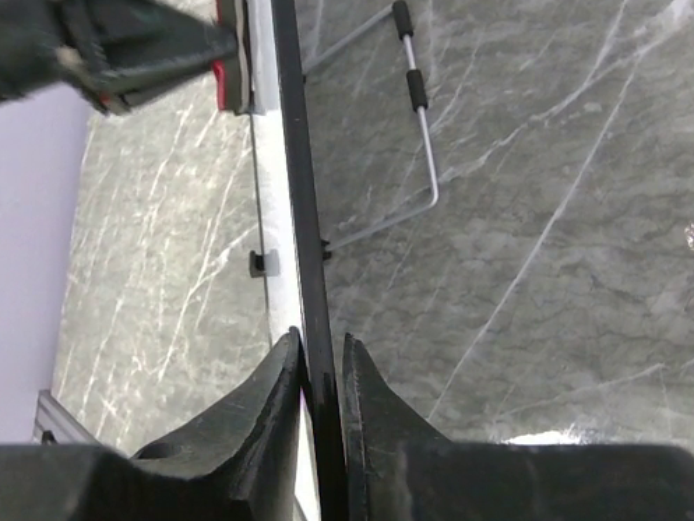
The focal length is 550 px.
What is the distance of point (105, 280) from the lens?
0.69 m

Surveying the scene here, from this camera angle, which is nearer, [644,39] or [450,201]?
[644,39]

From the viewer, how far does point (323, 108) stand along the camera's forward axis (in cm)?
43.3

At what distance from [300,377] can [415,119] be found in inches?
10.80

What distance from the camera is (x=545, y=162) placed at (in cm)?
30.4

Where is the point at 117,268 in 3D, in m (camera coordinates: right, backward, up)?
(-0.278, -0.664, -0.010)

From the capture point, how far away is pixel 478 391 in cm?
31.7

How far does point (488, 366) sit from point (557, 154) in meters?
0.12

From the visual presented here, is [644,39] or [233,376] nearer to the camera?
[644,39]

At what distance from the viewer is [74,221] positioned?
0.78m

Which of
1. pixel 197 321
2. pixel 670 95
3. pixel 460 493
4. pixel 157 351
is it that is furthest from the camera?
pixel 157 351

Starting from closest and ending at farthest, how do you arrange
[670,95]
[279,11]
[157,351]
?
[279,11], [670,95], [157,351]

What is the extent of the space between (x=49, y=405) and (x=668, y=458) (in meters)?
0.89

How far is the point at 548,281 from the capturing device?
29.5 centimetres

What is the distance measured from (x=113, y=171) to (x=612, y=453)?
74.5 cm

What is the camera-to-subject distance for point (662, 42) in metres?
0.27

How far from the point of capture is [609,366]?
26.9 centimetres

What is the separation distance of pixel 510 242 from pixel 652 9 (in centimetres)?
13.4

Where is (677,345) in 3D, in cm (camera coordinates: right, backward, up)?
(15.2, -24.9, -3.9)

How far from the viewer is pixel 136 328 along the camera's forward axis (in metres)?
0.62

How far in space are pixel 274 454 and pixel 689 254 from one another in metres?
0.24

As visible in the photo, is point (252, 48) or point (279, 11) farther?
point (252, 48)

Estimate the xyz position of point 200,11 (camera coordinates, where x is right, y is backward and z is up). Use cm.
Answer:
(-15.4, -58.1, 26.0)
